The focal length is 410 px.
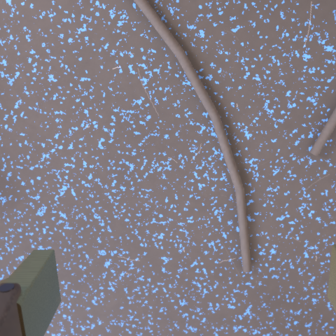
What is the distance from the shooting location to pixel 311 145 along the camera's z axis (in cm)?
21.9

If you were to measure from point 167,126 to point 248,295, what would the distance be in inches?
4.49

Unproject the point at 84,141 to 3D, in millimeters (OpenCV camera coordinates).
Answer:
(-45, -14, 222)

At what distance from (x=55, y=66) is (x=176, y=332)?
17.2 centimetres

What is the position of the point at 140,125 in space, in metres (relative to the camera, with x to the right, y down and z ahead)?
(-0.014, -0.023, 0.218)

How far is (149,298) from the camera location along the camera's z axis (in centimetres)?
24.7

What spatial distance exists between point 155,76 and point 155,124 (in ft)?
0.083

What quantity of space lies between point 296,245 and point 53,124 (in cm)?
15.3

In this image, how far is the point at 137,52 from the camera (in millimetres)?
208

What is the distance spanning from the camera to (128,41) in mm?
207

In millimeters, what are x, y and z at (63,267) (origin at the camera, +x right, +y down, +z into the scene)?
(-61, 59, 243)

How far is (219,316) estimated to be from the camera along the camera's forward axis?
0.249m

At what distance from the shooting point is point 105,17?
0.670 ft

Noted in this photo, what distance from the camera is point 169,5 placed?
0.202 meters

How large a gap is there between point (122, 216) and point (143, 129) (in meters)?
0.052

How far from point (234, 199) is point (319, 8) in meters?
0.108

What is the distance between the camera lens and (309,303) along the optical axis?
0.804ft

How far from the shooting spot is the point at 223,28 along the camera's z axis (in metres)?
0.204
